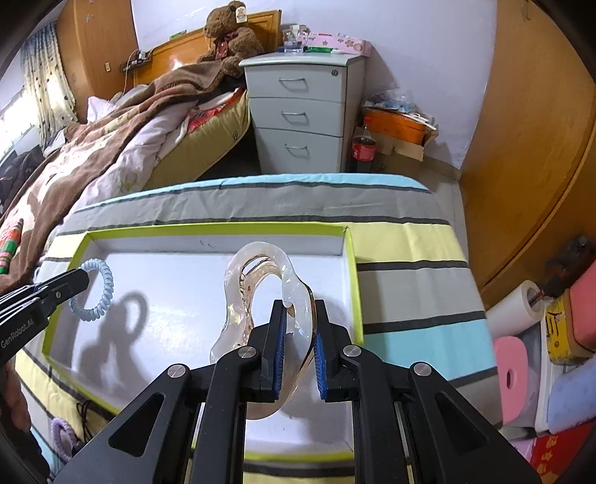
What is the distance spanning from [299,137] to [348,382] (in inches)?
35.78

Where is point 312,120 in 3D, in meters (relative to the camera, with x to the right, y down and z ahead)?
(0.059, -0.481, 0.747)

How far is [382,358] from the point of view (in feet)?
0.443

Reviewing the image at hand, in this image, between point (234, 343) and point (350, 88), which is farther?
point (350, 88)

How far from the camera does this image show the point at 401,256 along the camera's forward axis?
7.17 inches

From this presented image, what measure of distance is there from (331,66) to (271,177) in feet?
1.992

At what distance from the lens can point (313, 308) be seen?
10.2 cm

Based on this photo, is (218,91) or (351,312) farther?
(218,91)

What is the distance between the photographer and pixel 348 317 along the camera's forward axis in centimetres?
15.1

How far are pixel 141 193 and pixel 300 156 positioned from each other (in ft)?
2.481

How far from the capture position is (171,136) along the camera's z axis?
0.604 m

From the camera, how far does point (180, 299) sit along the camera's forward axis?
16.4 cm

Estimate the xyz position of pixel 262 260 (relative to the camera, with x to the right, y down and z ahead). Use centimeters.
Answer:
(-1.9, 0.6, 13.2)

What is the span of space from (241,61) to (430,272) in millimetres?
901

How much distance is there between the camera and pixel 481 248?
624 mm

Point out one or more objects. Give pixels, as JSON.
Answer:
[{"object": "purple hair tie", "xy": [62, 436]}]

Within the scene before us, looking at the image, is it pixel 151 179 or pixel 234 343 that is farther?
pixel 151 179

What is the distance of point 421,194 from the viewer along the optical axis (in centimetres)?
22.9
